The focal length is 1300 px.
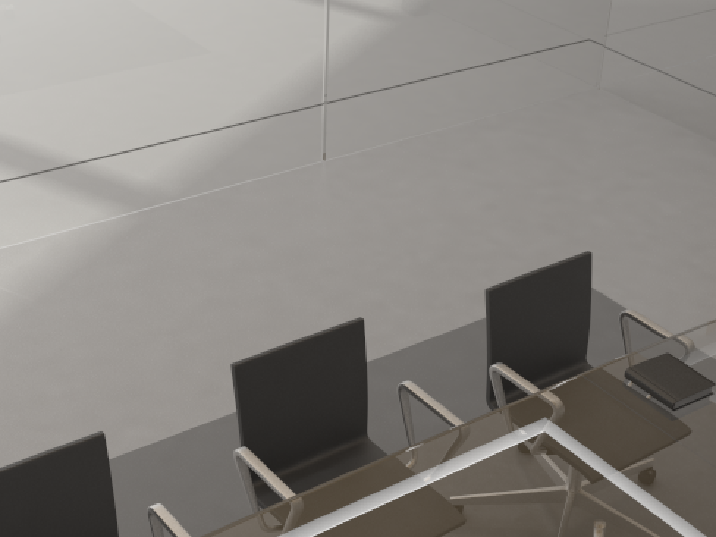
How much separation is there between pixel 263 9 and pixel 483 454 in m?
3.06

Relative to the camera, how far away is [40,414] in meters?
4.48

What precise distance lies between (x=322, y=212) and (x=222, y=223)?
1.50ft

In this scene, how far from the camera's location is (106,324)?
4986mm

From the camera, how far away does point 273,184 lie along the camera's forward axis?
6.08m

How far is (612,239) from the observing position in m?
5.73

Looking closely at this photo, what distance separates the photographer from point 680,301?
17.4 feet

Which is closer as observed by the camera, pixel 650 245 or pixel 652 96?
pixel 650 245

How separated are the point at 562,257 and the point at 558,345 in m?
1.63

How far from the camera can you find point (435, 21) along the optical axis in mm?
6346

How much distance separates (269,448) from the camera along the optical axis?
3.52m

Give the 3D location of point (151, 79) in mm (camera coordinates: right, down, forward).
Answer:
(-870, -796, 5540)

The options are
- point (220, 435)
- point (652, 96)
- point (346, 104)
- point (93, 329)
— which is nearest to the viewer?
point (220, 435)

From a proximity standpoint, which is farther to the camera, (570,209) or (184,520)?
(570,209)

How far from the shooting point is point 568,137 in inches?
263

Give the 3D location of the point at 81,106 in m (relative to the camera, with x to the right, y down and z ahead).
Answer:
(-1.14, -0.67, 5.40)

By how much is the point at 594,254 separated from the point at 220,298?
1.64m

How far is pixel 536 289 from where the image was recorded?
152 inches

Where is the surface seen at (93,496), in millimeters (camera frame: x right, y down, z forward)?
(-638, 550, 3131)

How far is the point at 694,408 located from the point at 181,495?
5.44ft

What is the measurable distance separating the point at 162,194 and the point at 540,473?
309cm

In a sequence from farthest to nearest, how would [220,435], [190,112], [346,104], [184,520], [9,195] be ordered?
[346,104]
[190,112]
[9,195]
[220,435]
[184,520]

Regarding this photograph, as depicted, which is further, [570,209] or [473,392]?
[570,209]
